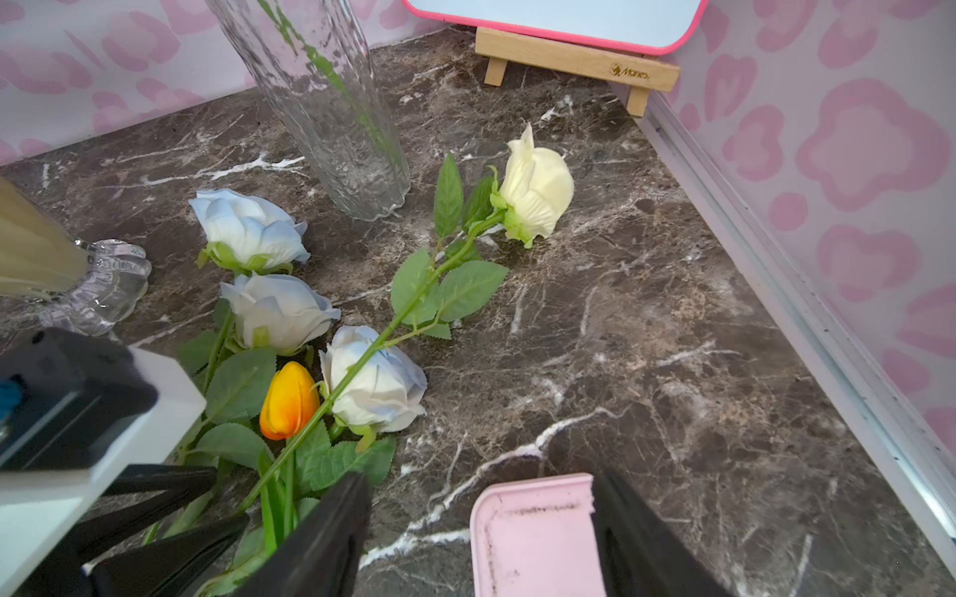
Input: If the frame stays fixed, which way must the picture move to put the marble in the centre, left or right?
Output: Left
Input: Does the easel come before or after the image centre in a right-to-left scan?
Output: Before
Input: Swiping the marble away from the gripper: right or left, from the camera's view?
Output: Right
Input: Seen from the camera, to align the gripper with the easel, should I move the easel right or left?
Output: Left
